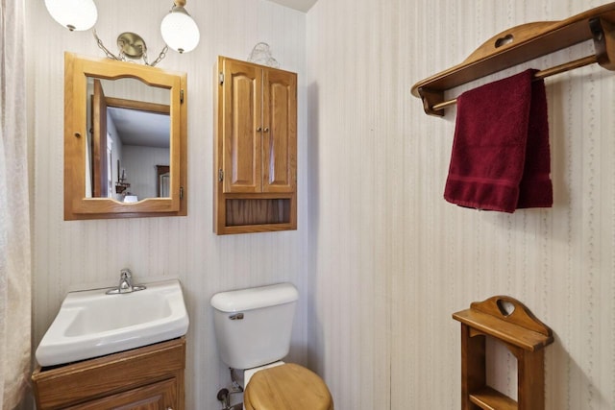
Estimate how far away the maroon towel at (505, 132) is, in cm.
76.2
